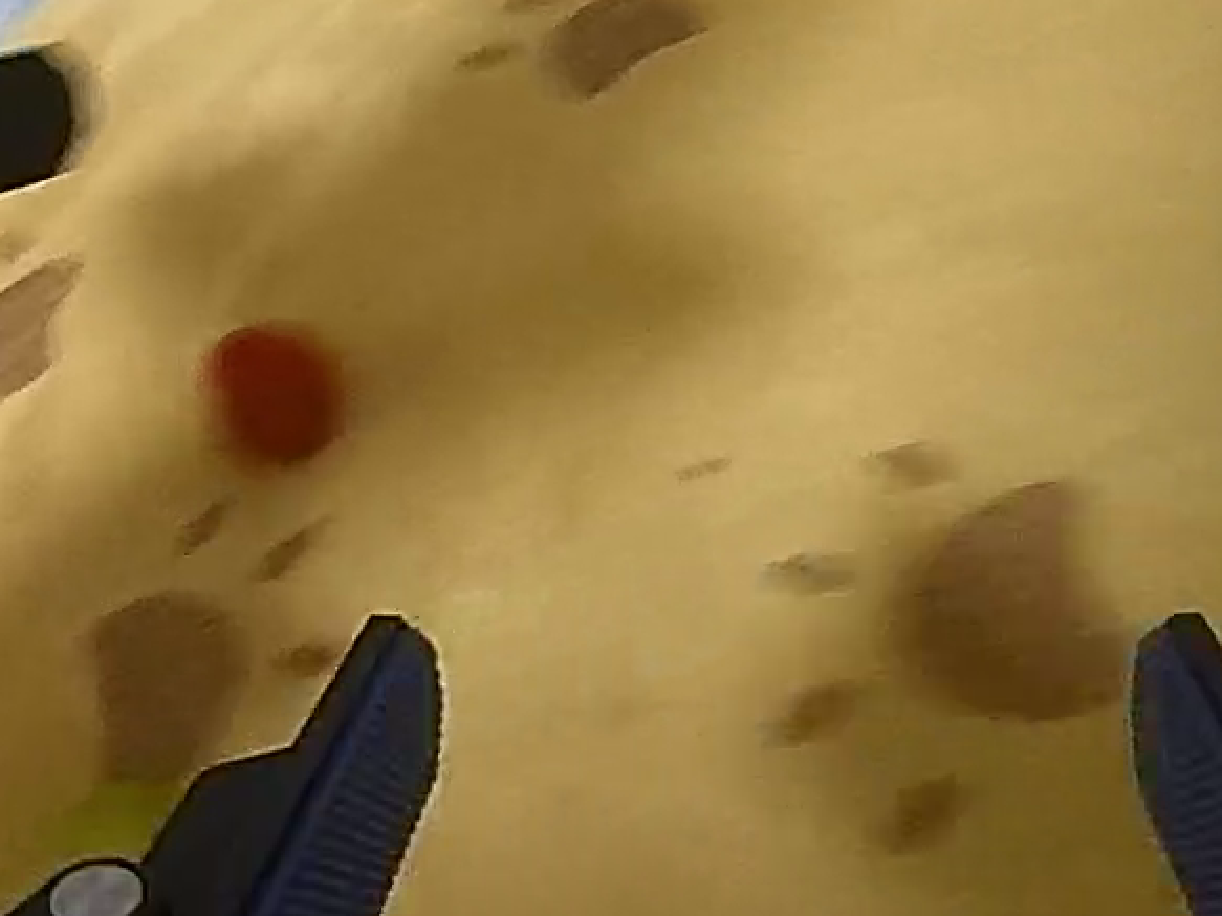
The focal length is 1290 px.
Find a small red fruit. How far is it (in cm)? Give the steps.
Pixel: (269, 382)
Edges: (274, 325), (274, 464)
Size in the image = 464 − 325 = 139 px
Real size ≈ 2.7 cm
Depth = focal length × real size / size in the image = 1290 × 2.7 / 139 = 25.1 cm
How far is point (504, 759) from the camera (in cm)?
19.6
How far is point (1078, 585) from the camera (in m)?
0.195
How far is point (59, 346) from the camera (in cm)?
27.8
